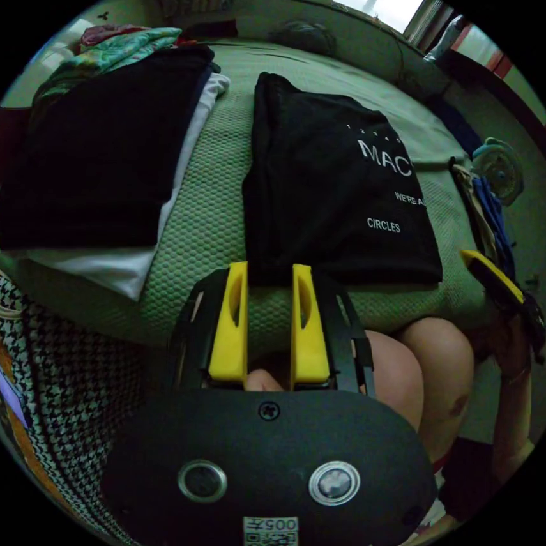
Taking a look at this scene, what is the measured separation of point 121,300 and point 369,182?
0.408 meters

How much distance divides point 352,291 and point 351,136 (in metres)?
0.302

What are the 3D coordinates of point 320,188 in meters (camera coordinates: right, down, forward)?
(0.069, -0.122, 0.237)

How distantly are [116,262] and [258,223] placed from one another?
0.583 feet

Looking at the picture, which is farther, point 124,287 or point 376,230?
point 376,230

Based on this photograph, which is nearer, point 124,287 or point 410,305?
point 124,287

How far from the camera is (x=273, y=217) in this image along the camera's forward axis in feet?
0.699

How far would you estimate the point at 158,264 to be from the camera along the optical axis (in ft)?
0.630

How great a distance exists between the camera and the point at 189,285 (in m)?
0.196

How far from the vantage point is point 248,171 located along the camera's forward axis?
0.746ft

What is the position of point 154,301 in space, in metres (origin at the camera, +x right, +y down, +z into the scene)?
(-0.145, 0.034, 0.188)

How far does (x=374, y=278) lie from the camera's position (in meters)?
0.230

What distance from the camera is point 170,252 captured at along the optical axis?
0.649 ft

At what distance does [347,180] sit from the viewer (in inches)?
9.65

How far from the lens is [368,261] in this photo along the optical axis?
229mm

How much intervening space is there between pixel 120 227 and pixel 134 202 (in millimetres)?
33

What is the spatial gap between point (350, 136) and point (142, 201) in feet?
1.217

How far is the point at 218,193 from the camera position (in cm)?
21.8

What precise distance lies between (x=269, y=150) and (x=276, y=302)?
0.716 ft

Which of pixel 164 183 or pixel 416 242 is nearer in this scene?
pixel 164 183

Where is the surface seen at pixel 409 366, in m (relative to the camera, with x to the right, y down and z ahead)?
(0.180, 0.122, 0.174)
